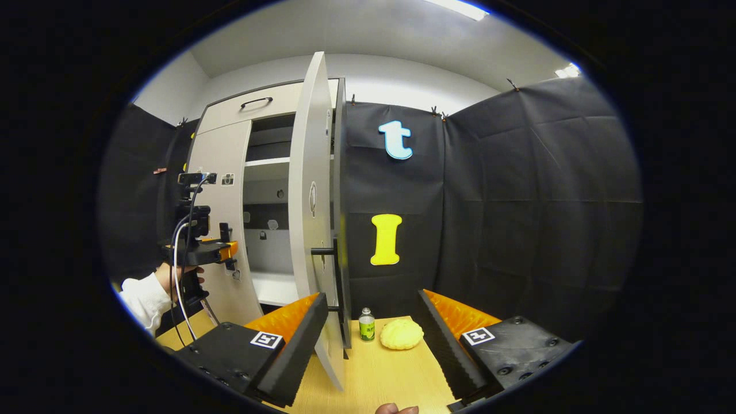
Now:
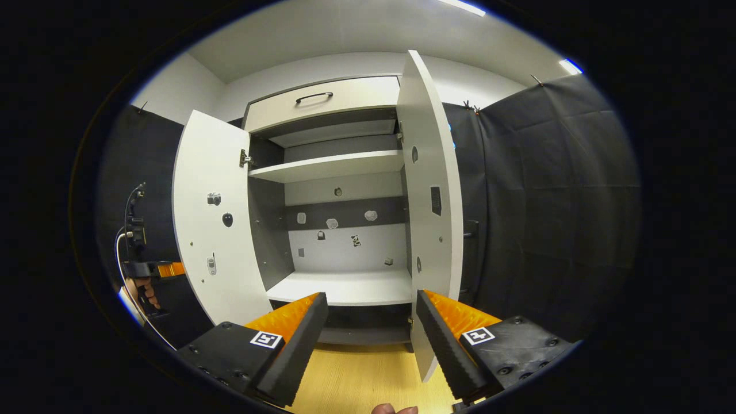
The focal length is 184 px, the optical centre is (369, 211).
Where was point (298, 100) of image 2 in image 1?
[242, 105]
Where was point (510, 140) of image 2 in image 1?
[474, 148]
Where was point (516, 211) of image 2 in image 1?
[472, 223]
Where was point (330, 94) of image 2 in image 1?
[270, 99]
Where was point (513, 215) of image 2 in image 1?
[468, 228]
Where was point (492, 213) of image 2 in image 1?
[447, 223]
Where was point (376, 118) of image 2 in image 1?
hidden
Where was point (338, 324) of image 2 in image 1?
hidden
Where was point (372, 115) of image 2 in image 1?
hidden
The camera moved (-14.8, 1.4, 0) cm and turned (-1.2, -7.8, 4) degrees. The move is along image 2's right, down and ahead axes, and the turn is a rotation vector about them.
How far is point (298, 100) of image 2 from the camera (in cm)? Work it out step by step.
In image 1: (242, 105)
Lens distortion: too large to triangulate
Estimated depth ≈ 40.4 cm
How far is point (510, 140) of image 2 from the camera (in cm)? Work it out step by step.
In image 1: (474, 148)
Lens distortion: too large to triangulate
Estimated depth ≈ 72.6 cm
